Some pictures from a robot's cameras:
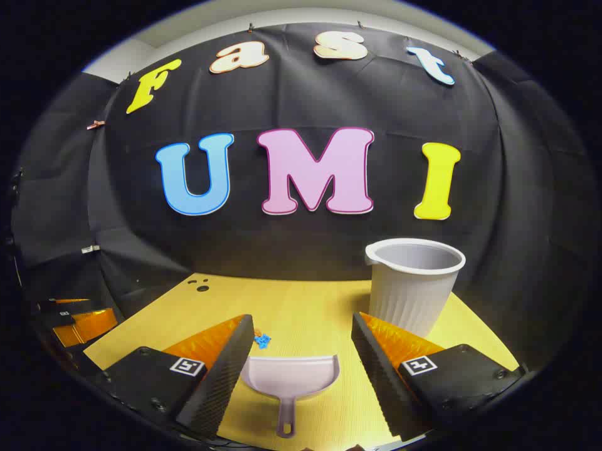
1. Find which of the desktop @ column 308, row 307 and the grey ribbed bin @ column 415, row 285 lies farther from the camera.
The desktop.
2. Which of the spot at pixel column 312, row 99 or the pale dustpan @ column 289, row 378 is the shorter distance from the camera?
The pale dustpan @ column 289, row 378.
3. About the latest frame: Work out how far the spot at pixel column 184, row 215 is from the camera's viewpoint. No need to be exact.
27 inches.
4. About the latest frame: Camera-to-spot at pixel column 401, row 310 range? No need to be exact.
14 inches.
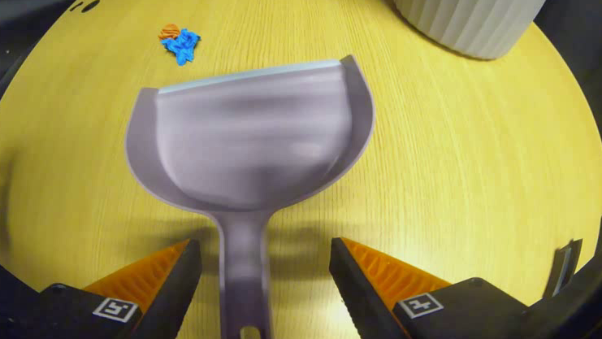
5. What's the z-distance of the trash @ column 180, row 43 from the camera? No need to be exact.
9 inches.
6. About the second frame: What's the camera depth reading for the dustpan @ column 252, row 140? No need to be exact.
8 inches.
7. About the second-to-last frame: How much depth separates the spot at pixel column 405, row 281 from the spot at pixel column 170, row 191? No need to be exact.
12 inches.
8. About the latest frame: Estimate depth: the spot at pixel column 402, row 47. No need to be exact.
10 inches.
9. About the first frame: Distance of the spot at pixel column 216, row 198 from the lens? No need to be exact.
26 inches.
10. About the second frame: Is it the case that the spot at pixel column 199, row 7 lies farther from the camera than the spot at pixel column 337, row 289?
Yes.
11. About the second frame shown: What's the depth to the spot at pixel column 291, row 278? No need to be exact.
7 inches.
